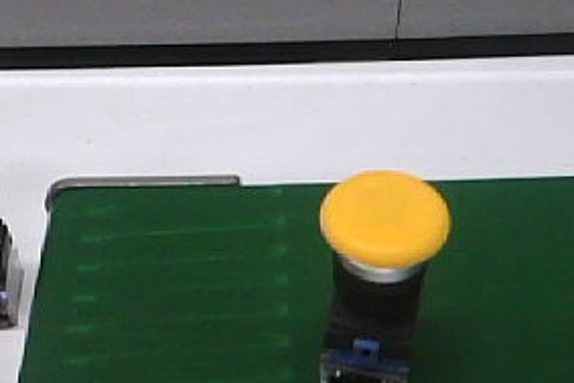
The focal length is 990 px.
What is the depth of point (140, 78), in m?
0.56
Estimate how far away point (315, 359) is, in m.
0.35
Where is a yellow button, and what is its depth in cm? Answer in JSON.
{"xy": [386, 221], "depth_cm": 29.5}
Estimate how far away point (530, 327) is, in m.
0.36
